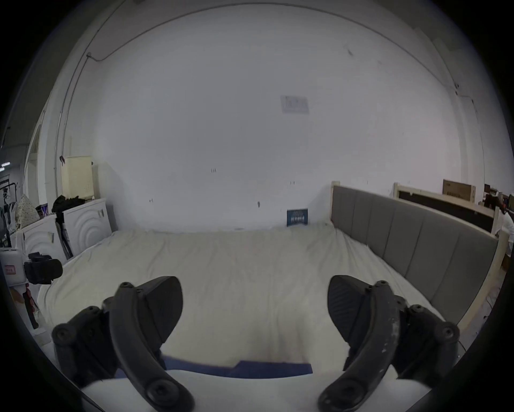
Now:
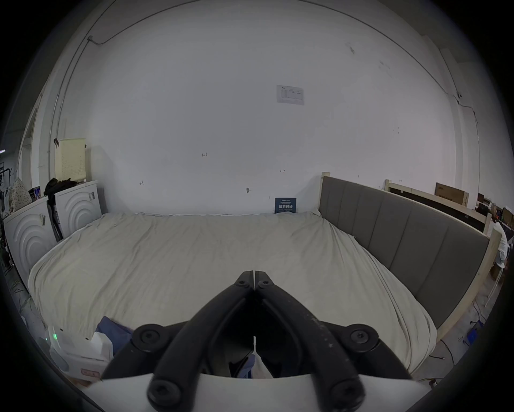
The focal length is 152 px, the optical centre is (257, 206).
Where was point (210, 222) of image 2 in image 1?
[223, 238]
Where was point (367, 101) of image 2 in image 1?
[370, 105]
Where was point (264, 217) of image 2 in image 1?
[277, 231]
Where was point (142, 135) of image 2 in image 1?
[149, 153]
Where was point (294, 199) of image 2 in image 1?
[305, 211]
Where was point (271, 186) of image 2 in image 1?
[281, 199]
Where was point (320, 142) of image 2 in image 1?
[328, 151]
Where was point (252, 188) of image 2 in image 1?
[262, 202]
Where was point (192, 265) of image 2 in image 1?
[210, 285]
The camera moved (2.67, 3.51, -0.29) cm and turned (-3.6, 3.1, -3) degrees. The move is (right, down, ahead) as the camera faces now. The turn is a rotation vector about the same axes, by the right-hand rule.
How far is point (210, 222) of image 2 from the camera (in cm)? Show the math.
Match in image 1: (223, 238)
Lens distortion: small
With the camera's turn undone = (223, 238) rotated by (3.6, -3.1, 3) degrees = (213, 226)
Shift in y = 226 - 222 = 4 px, too small to triangulate
Depth ~ 99.0 cm
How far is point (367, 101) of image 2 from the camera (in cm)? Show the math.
Match in image 1: (370, 105)
Lens distortion: too large to triangulate
Depth ~ 99.7 cm
